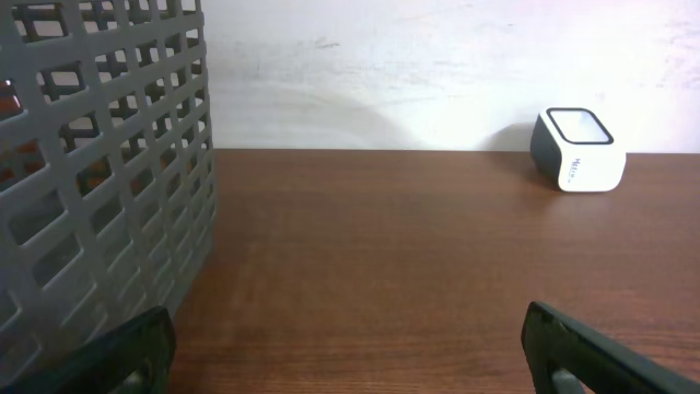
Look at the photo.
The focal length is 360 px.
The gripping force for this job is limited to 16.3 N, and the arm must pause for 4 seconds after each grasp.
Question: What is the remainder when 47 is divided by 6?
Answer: The remainder is 5.

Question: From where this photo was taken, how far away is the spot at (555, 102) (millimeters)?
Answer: The depth is 587 mm.

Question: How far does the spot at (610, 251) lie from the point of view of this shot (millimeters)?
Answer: Looks like 388 mm.

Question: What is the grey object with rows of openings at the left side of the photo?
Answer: It is a grey plastic basket with a lattice of holes in its sides.

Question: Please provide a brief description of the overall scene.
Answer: A grey perforated plastic basket stands on the left of a brown wooden surface, and a small white and dark box-shaped device sits towards the back on the right. A white wall is behind them, and two black gripper fingers are visible at the lower edge.

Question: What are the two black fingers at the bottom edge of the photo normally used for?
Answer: Grasping and holding objects.

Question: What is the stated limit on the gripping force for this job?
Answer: The gripping force is limited to 16.3 N.

